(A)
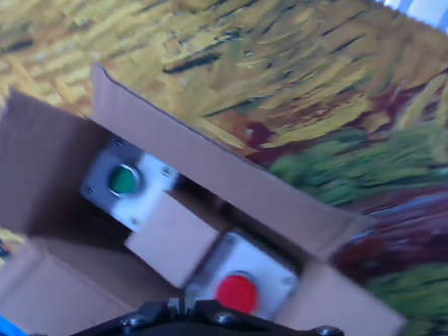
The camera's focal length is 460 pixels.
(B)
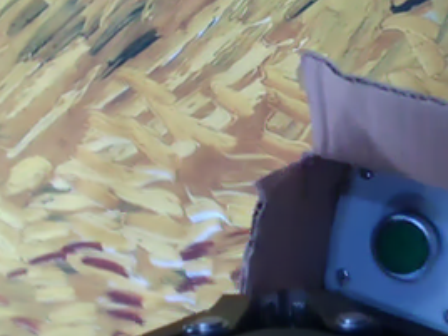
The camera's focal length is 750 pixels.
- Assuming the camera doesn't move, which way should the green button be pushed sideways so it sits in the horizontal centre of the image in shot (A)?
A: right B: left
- A
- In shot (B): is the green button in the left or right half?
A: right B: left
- A
